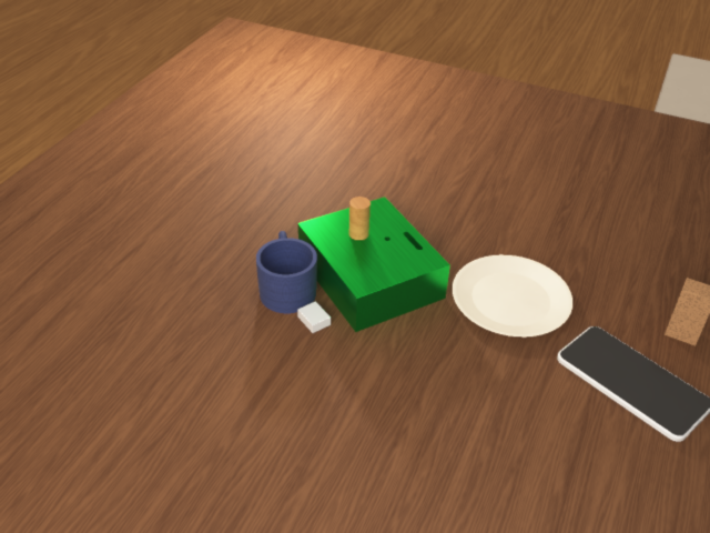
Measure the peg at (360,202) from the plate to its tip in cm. 4.8
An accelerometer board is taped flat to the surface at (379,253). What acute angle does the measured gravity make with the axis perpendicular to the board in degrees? 0
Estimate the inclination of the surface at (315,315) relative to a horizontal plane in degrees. 1
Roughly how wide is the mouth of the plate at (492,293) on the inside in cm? 13.9
